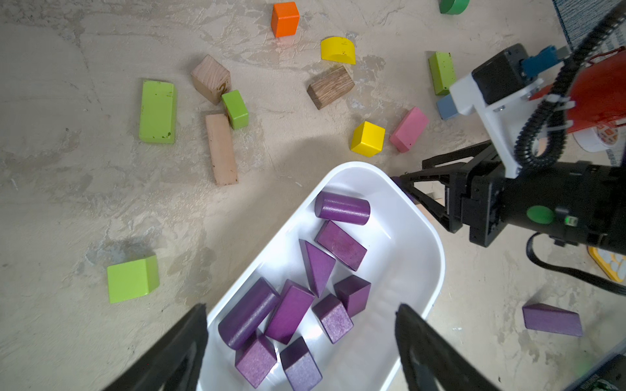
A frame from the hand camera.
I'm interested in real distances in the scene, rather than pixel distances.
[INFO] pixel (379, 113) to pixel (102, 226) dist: 13.6 in.
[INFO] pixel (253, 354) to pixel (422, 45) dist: 17.9 in.
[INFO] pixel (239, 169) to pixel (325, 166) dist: 4.2 in.
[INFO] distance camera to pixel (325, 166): 11.0 in.
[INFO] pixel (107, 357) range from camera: 7.9 in.
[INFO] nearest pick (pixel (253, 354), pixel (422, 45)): Pixel (253, 354).
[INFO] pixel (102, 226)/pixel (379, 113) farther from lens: Pixel (379, 113).
